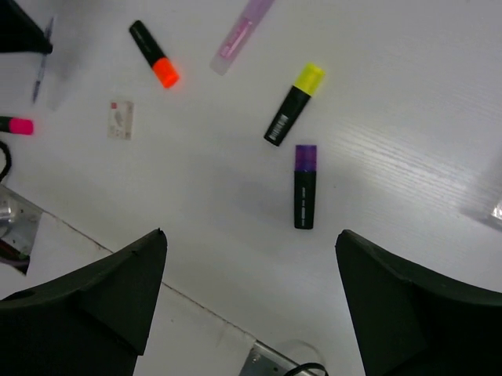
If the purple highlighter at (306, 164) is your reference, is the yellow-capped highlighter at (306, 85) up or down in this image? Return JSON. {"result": "up"}
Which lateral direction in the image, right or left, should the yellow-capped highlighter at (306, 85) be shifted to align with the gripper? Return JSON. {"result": "left"}
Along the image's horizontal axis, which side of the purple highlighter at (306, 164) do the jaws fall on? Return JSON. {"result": "left"}
